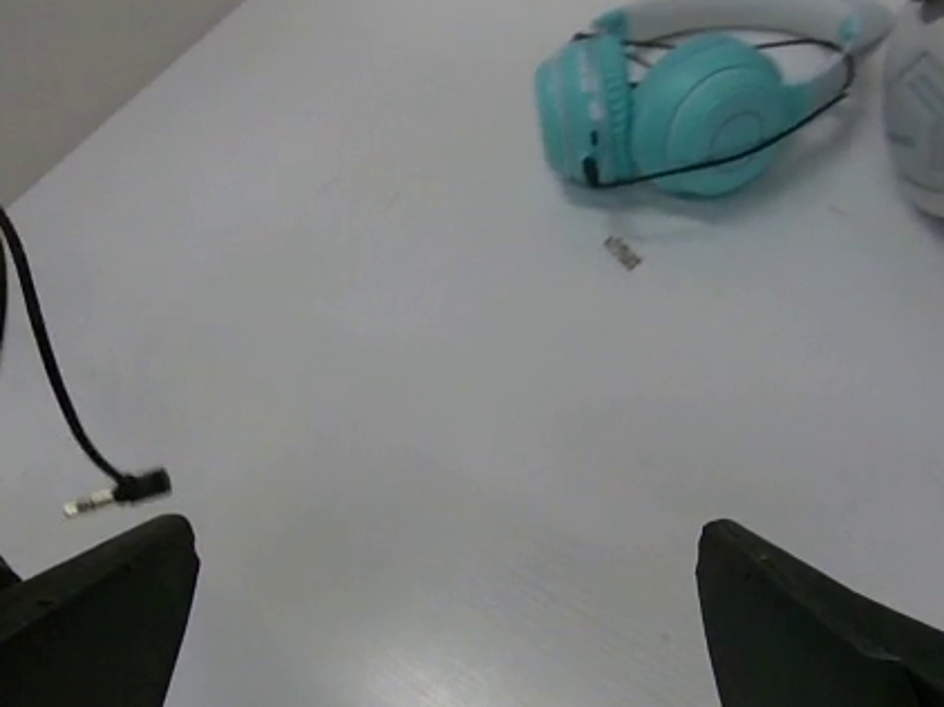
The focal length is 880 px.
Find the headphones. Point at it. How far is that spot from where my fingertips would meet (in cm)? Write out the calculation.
Where the fingertips would meet: pixel (441, 538), depth ≈ 14.9 cm
Headphones: pixel (696, 128), depth ≈ 45.1 cm
Forward = object depth - fingertip depth = 45.1 - 14.9 = 30.2 cm
Right of the fingertips ≈ 11.9 cm
Down from the fingertips ≈ -17.2 cm
Straight-line distance = √(forward² + right² + down²) = √(30.2² + 11.9² + (-17.2)²) = 36.7 cm
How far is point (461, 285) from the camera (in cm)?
51.7
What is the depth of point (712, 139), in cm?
45.3
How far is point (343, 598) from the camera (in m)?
0.413
